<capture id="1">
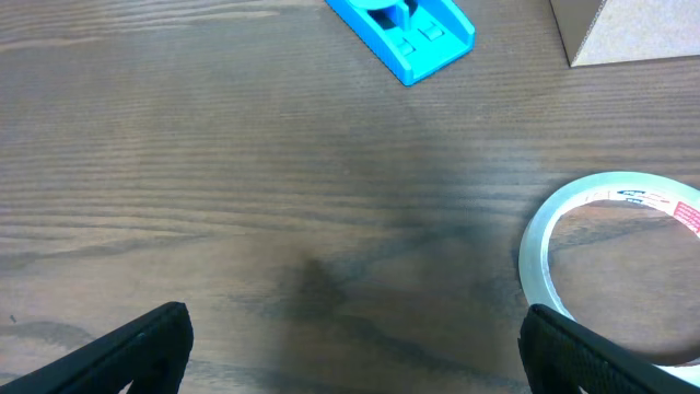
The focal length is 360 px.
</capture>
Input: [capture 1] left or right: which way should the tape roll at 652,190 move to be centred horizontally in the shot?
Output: left
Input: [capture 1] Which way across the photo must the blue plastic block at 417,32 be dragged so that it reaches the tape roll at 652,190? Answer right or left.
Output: right
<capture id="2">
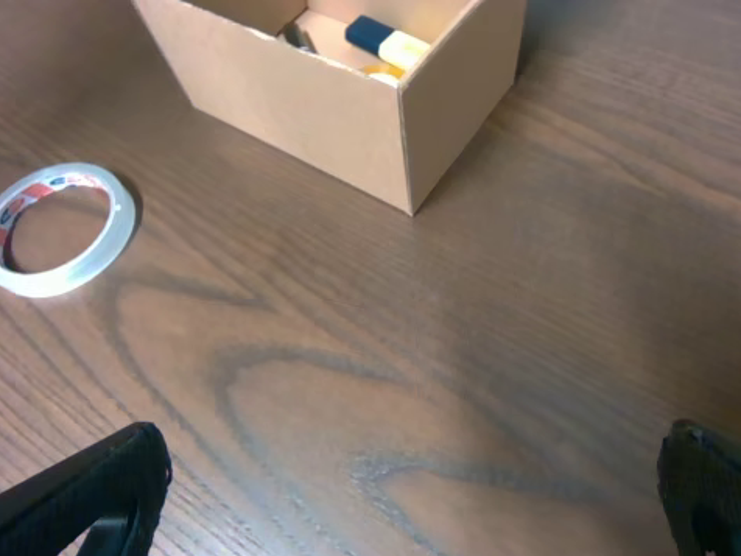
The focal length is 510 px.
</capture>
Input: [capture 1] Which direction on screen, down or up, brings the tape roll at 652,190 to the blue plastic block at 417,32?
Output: up
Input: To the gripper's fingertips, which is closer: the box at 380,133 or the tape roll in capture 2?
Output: the box
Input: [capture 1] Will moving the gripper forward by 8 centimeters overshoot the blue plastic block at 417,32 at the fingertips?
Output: nope
